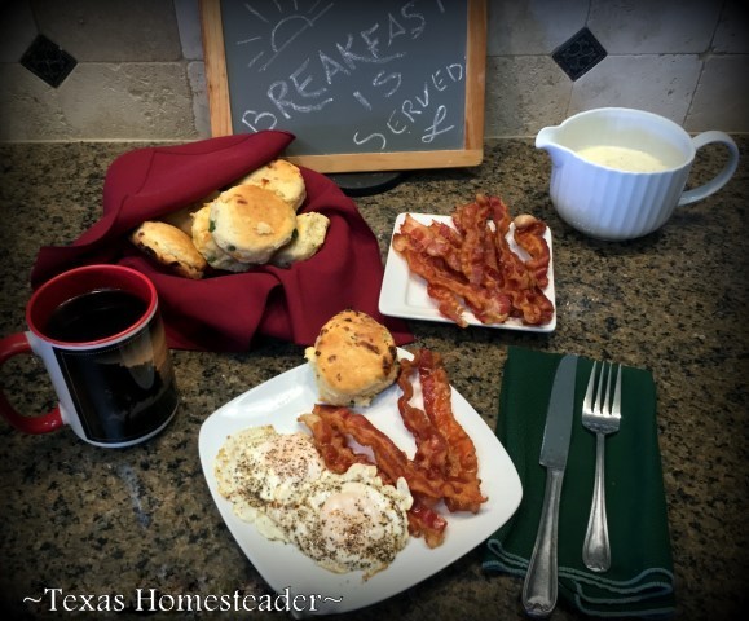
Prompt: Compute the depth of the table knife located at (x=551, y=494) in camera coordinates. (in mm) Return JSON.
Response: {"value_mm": 833}

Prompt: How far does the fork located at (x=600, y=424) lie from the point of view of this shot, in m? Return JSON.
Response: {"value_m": 0.89}

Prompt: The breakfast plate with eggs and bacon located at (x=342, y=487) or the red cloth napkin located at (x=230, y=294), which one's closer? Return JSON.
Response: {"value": "breakfast plate with eggs and bacon"}

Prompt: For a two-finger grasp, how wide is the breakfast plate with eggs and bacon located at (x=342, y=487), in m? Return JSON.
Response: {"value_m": 0.25}

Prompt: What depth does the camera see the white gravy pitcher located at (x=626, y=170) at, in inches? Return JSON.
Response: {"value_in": 41}

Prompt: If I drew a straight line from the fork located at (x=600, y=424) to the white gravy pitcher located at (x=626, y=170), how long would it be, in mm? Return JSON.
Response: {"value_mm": 296}

